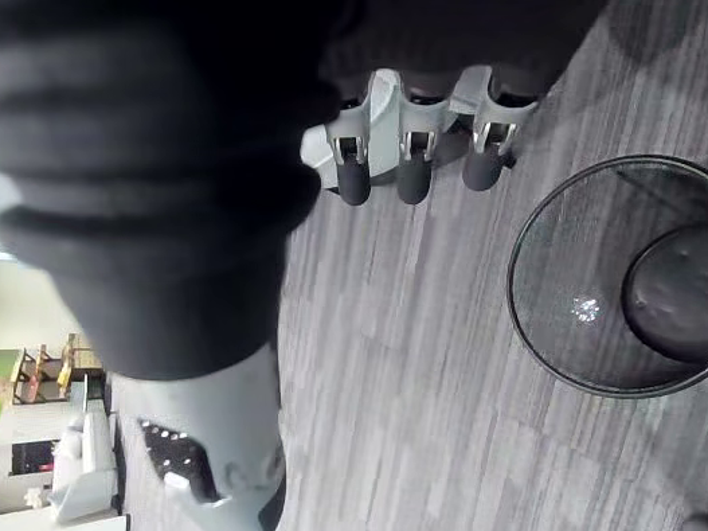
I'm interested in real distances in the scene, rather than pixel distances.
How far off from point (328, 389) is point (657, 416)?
870 millimetres

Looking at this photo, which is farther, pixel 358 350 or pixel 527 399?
pixel 358 350

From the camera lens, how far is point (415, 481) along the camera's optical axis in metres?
0.885

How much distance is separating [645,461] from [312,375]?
959 mm

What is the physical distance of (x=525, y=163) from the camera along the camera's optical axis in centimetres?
75.5

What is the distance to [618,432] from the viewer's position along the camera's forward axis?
0.573 m

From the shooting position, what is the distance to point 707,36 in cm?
55.0

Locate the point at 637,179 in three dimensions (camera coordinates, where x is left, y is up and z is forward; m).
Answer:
(-0.401, 0.121, 0.594)

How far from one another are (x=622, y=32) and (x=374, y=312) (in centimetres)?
73.7

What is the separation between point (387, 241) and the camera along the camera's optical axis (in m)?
1.075

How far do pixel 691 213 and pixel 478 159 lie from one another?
554mm

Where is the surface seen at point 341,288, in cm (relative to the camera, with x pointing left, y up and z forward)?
(3.9, -6.9, 123.7)

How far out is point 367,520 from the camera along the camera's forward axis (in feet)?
3.300

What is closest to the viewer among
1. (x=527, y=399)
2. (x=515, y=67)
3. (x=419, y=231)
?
(x=515, y=67)

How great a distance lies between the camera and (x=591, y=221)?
64.3cm

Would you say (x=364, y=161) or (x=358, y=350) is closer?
(x=364, y=161)

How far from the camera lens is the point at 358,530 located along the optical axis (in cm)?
103.4
